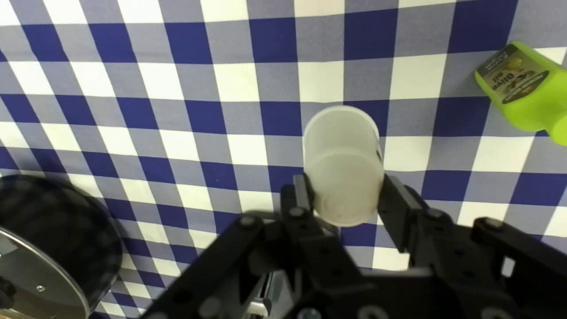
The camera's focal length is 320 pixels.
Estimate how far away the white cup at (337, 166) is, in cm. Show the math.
Physical size ≈ 3.8 cm
Edges: (304, 172), (382, 160)
Size in the image = √((382 − 304)² + (172 − 160)²) = 79 px
Depth = focal length × physical size ÷ size in the image = 320 × 3.8 ÷ 79 = 15.4 cm
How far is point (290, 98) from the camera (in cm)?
34.0
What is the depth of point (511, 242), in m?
0.110
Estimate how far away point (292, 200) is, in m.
0.148
